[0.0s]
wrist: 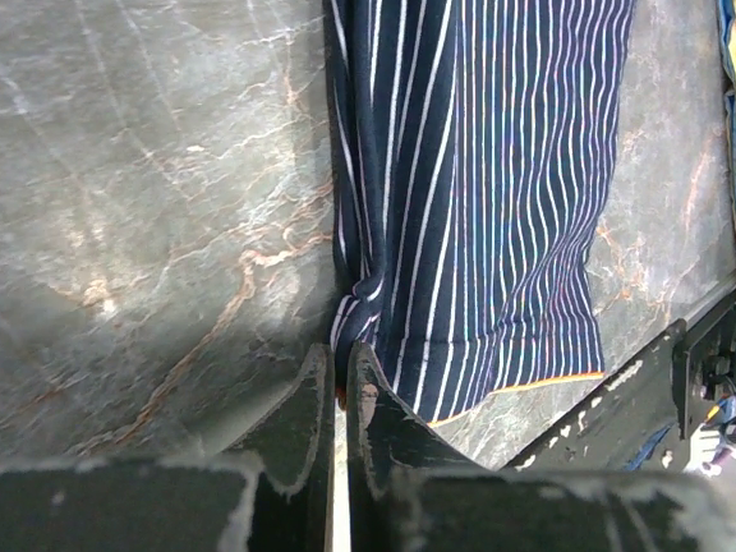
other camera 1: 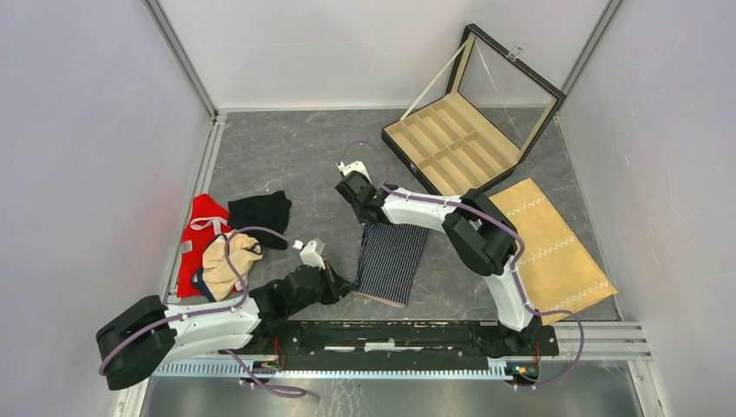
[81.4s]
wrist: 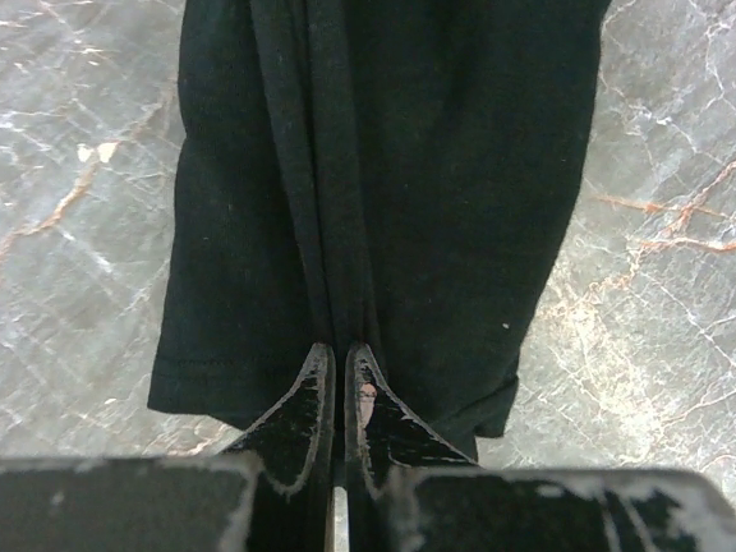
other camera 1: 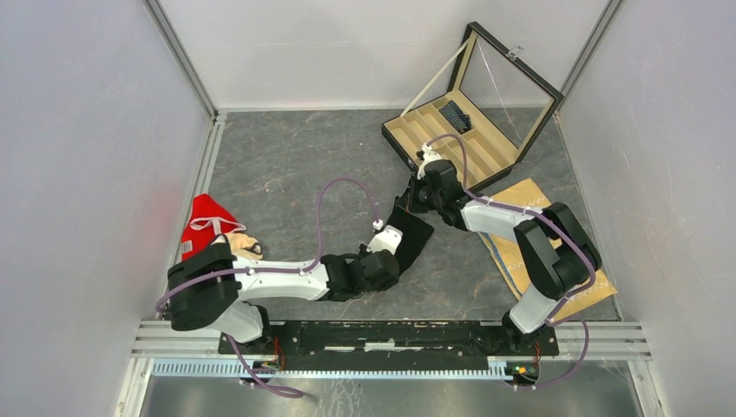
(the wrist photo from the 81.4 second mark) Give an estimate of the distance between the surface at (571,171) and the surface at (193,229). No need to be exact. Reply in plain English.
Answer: It comes to 11 cm.
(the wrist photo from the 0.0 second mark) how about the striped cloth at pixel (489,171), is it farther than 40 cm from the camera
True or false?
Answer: false
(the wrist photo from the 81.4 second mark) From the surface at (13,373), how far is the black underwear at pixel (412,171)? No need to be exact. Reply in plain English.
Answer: I'd say 15 cm.
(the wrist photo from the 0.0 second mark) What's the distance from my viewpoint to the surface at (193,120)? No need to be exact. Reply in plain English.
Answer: I'd estimate 12 cm.
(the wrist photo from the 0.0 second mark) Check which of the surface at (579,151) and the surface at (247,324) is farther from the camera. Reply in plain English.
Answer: That's the surface at (579,151).
